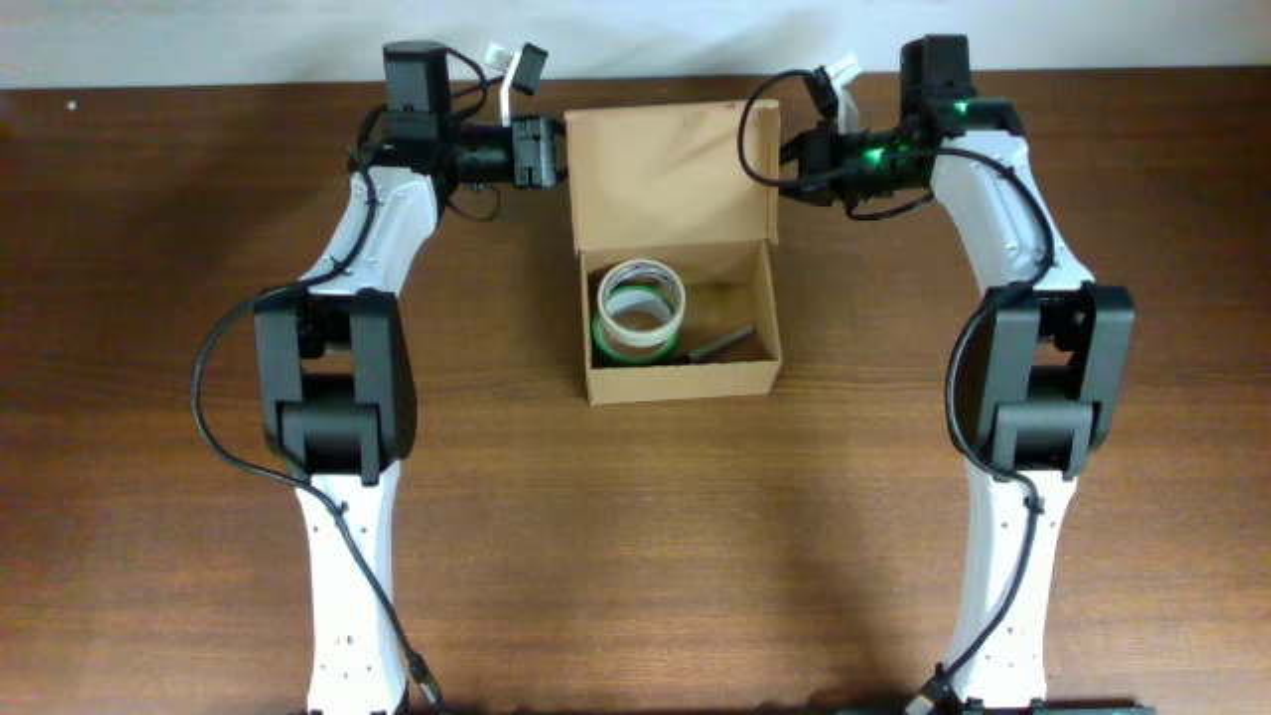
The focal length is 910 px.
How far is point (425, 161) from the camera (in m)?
0.758
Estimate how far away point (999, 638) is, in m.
0.660
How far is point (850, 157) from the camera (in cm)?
83.7
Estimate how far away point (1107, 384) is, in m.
0.596
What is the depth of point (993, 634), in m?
0.660
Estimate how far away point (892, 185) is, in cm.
83.6
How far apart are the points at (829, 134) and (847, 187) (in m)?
0.057
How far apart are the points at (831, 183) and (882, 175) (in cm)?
5.0
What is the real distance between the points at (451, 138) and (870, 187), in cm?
39.3
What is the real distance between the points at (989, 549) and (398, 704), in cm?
45.8
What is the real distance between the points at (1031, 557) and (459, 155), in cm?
58.9
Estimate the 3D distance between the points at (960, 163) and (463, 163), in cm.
43.9
